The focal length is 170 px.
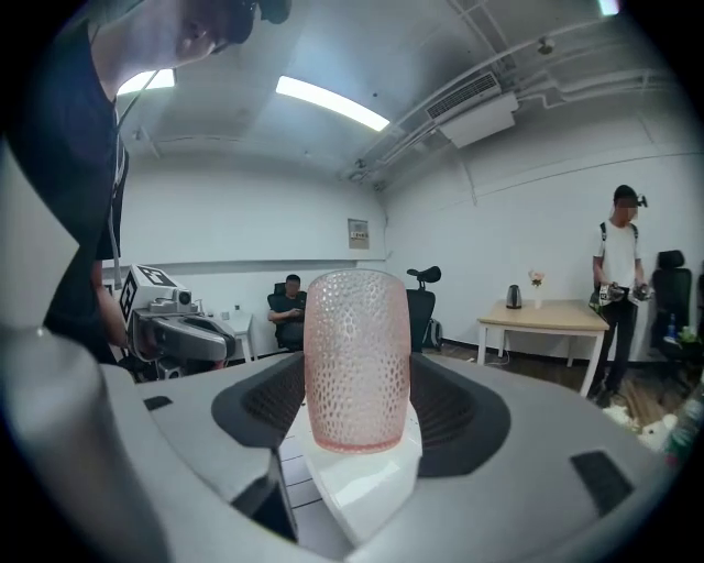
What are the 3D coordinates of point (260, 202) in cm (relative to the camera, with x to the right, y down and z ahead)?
(-142.2, -108.2, 214.7)

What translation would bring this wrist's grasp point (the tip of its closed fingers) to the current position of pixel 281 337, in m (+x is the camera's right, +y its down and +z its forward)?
(-0.900, 0.688, 1.734)

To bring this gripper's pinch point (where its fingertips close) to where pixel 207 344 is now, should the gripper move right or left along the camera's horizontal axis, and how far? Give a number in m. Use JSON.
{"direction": "left", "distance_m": 0.136}

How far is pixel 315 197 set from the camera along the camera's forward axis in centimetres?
262.4

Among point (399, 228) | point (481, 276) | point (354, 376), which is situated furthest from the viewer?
point (399, 228)

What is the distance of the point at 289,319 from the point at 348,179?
270.0 cm

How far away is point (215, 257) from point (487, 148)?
12.983ft

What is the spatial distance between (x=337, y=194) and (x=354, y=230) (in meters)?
0.748

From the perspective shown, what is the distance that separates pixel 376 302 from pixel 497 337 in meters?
2.616

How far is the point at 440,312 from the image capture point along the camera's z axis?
249.2 centimetres

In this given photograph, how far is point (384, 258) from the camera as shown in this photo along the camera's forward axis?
134.22 inches

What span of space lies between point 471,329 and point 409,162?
296.8cm

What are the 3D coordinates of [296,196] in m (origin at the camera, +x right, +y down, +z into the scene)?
(-0.964, -1.286, 2.450)

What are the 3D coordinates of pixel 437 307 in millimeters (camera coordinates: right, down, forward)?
(1327, 517, 2540)

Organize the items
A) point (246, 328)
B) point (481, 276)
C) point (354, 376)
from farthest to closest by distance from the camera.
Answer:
point (481, 276), point (246, 328), point (354, 376)

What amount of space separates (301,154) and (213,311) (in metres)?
2.746

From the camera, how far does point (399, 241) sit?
10.272 feet

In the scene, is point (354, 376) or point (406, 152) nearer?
point (354, 376)

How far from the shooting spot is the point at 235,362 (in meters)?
1.936

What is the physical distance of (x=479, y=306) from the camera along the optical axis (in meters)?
1.970

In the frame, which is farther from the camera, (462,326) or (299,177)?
(299,177)

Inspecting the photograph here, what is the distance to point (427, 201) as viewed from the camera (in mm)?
2532

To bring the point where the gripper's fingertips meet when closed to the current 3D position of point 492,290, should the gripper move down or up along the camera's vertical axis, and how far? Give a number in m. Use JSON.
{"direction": "down", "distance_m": 0.144}

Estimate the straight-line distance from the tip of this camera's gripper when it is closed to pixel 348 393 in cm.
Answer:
3.4

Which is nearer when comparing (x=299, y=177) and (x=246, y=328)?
(x=246, y=328)

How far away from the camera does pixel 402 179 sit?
9.550 feet

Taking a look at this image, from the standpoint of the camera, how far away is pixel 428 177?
95.83 inches
